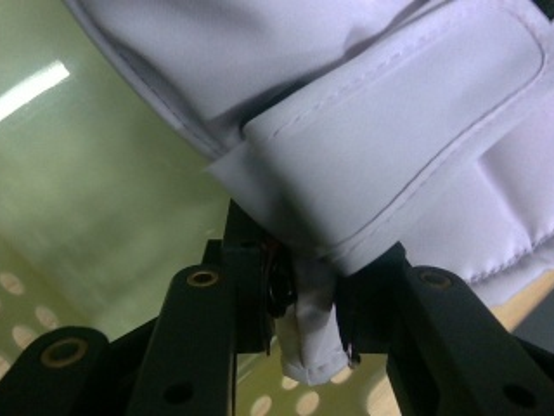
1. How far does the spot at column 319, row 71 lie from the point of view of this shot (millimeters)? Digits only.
67
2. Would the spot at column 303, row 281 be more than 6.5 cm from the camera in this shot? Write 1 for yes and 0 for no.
1
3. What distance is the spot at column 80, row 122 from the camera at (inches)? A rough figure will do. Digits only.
5
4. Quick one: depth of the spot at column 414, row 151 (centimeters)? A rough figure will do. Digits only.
7
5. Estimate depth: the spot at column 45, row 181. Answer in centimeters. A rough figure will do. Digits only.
13
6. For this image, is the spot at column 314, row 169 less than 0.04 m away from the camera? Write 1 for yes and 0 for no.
0
